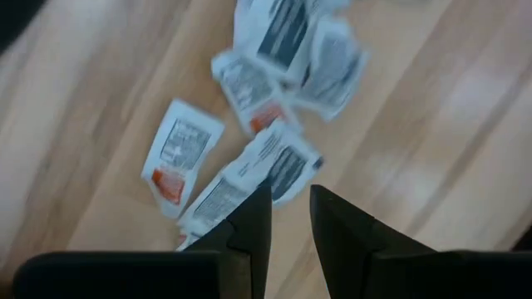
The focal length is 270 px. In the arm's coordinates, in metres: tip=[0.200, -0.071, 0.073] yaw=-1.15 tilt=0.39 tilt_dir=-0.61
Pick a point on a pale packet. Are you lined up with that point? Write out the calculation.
Pale packet: pixel (274, 162)
Where the gripper would land: (252, 169)
Error right in the image ≈ 0.015 m
Error up in the image ≈ 0.004 m
Image right, in the arm's axes = (cos(yaw), sin(yaw)) = (cos(-1.15), sin(-1.15)) = (0.408, -0.913)
Image up, in the arm's axes = (-sin(yaw), cos(yaw)) = (0.913, 0.408)
Move = error right * image right + error up * image up = 0.015 * (0.408, -0.913) + 0.004 * (0.913, 0.408) = (0.010, -0.012) m
Target = tip + move = (0.200, -0.071) + (0.010, -0.012) = (0.210, -0.083) m
Length of the move = sqrt(0.010^2 + (-0.012)^2) = 0.016 m
Lined up (within 0.02 m)? 0.016 < 0.02, so yes
